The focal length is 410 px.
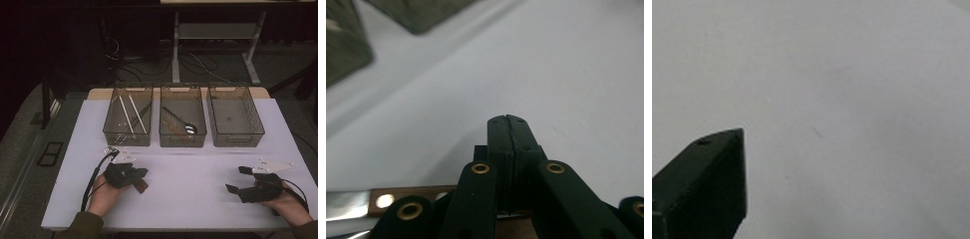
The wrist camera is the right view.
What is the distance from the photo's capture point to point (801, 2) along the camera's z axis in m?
0.206

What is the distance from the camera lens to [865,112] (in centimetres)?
15.9

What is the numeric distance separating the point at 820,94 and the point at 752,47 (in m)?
0.045

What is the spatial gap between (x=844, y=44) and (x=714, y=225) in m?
0.121

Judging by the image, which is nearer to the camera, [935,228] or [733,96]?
[935,228]

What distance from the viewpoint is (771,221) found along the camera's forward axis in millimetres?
138

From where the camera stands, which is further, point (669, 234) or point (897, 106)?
point (897, 106)

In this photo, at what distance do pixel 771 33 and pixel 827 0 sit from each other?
0.033 meters

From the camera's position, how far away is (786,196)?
0.143m

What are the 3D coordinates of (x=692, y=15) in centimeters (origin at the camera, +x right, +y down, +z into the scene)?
(-5.9, -5.2, 21.2)

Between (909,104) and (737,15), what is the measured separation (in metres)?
0.100

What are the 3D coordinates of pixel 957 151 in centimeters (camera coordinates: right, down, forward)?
(5.3, 1.1, 14.2)

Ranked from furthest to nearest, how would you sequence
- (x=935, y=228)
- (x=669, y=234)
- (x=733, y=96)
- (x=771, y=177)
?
(x=733, y=96)
(x=771, y=177)
(x=935, y=228)
(x=669, y=234)

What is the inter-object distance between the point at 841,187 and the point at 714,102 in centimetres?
6.7

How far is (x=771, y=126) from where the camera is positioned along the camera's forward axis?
0.531 ft

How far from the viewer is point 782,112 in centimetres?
16.6

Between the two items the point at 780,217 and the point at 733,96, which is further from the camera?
the point at 733,96

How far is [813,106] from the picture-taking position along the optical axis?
0.542 feet

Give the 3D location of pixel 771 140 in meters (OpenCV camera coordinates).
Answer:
(-0.015, 0.008, 0.158)

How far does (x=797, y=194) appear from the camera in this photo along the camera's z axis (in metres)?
0.142

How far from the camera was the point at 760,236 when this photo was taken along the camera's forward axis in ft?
0.445

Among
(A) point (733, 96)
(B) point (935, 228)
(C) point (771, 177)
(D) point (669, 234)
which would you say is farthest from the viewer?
(A) point (733, 96)

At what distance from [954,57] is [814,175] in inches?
3.11
